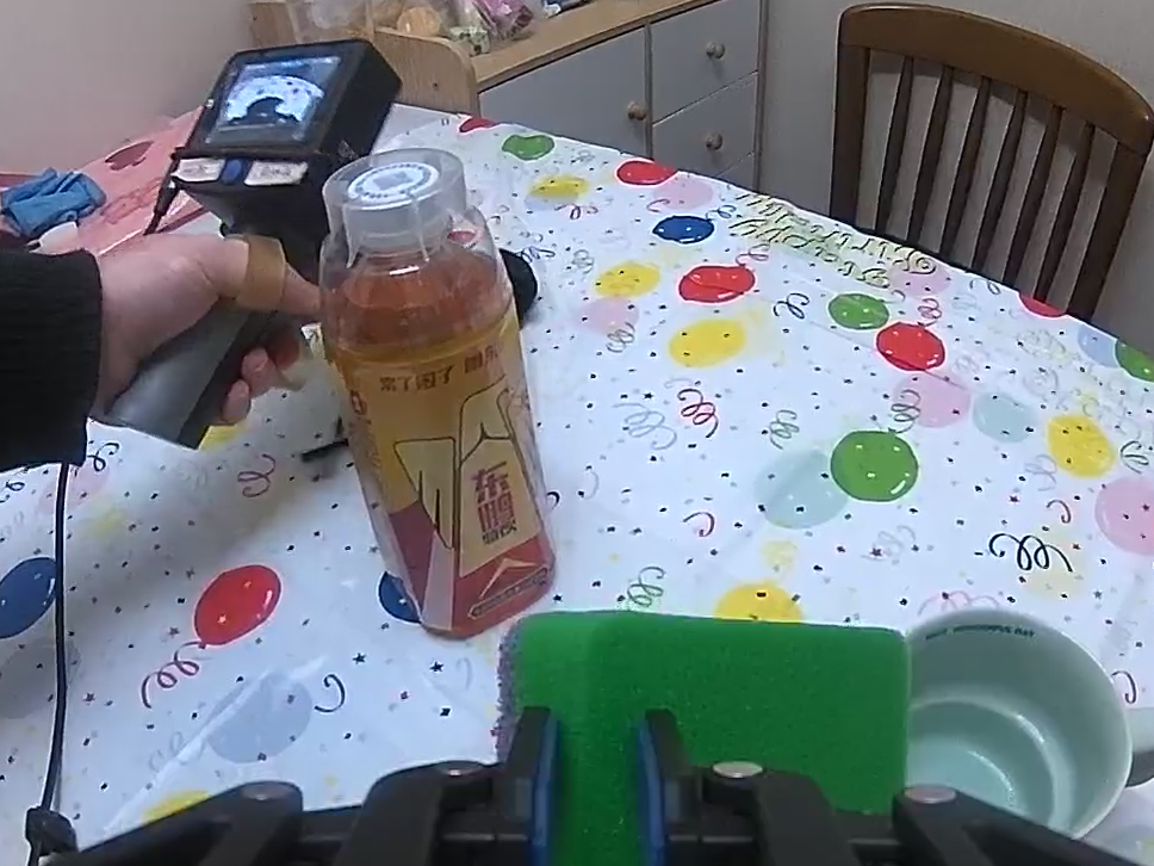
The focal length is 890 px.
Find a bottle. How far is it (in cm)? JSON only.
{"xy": [416, 292], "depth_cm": 25.9}
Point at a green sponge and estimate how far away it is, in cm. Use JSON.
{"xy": [813, 701], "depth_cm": 16.1}
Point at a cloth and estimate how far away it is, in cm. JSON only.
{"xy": [53, 196], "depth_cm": 66.0}
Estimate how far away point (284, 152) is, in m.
0.321
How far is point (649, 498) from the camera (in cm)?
41.3
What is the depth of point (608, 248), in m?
0.568
